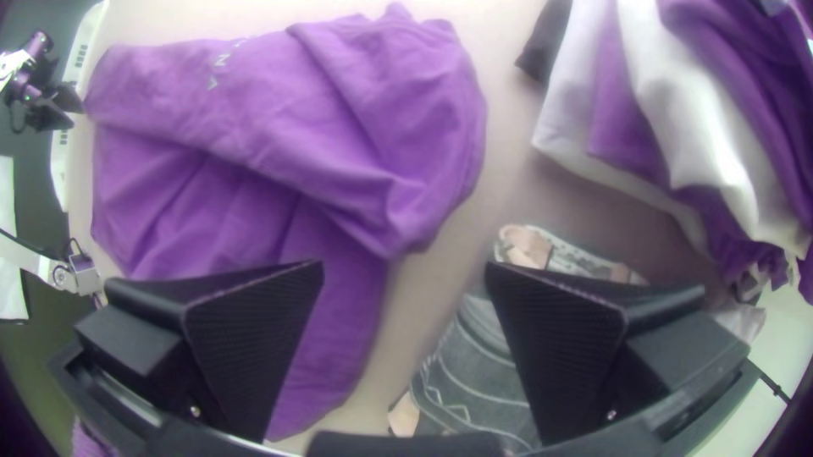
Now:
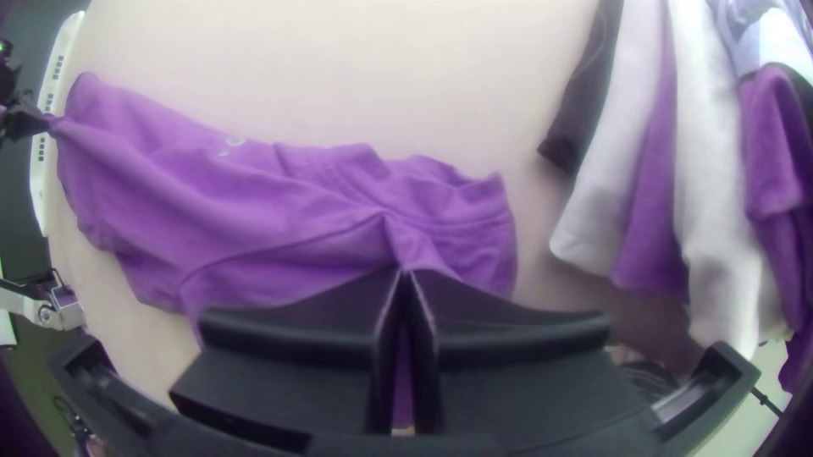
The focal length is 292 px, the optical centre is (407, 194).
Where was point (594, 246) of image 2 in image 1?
[573, 141]
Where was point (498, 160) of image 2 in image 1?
[481, 73]
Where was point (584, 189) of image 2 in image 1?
[556, 85]
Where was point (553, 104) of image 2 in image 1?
[528, 30]
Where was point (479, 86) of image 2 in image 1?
[463, 18]
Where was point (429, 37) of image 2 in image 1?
out of view
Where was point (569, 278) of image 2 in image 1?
[558, 185]
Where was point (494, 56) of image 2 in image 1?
out of view
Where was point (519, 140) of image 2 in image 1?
[499, 58]
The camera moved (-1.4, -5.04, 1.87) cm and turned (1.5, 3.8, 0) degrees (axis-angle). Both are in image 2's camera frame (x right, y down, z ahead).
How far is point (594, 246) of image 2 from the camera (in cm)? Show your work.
In image 1: (573, 141)
Lens distortion: too large to triangulate
Estimated depth ≈ 11.7 cm
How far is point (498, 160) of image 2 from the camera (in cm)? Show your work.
In image 1: (481, 73)
Lens distortion: too large to triangulate
Estimated depth ≈ 14.6 cm
